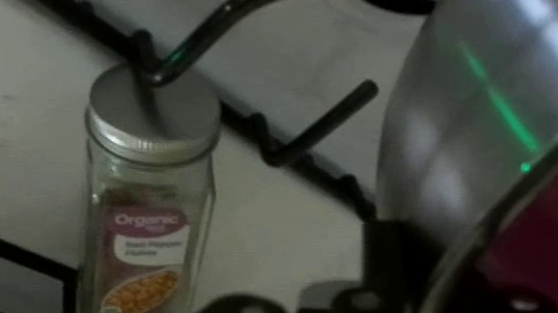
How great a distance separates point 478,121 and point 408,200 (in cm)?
2.5

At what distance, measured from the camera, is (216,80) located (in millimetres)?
291

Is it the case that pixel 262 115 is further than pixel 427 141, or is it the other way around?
pixel 262 115

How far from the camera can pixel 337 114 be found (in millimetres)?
261

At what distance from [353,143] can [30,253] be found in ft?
0.470

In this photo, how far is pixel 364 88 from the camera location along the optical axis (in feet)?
0.850

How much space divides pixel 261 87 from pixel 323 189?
5.6 cm

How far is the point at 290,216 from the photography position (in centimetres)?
33.8

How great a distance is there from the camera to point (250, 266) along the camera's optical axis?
0.357m

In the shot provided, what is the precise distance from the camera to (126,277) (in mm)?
268

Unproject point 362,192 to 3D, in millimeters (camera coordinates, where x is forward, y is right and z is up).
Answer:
(338, 37, -16)

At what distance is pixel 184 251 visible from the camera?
0.871 feet

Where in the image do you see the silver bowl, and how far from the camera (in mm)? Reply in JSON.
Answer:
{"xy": [526, 58], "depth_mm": 120}

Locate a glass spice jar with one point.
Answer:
[145, 244]

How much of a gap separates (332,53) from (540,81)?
191 mm

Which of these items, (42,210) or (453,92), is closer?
(453,92)

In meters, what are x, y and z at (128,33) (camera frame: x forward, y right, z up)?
(0.266, -0.053, 0.043)

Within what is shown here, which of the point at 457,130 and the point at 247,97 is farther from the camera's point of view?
the point at 247,97

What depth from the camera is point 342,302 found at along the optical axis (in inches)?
4.98
